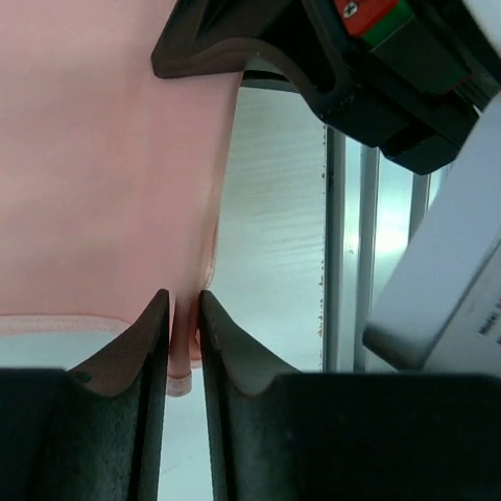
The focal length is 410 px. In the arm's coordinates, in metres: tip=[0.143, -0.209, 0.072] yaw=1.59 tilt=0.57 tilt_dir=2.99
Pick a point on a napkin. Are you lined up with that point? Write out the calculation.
Napkin: at (15, 156)
Spot straight below the gripper: (170, 252)
Error right in the image ≈ -0.068 m
Error up in the image ≈ 0.048 m
Image right, in the arm's axes = (cos(yaw), sin(yaw)) = (cos(1.59), sin(1.59)) = (-0.019, 1.000)
Image up, in the arm's axes = (-sin(yaw), cos(yaw)) = (-1.000, -0.019)
Move = error right * image right + error up * image up = -0.068 * (-0.019, 1.000) + 0.048 * (-1.000, -0.019) = (-0.047, -0.069) m
Goal = tip + move = (0.143, -0.209) + (-0.047, -0.069) = (0.096, -0.278) m
Distance to move = sqrt((-0.047)^2 + (-0.069)^2) = 0.083 m
Lined up (within 0.02 m)? 0.083 >= 0.02, so no
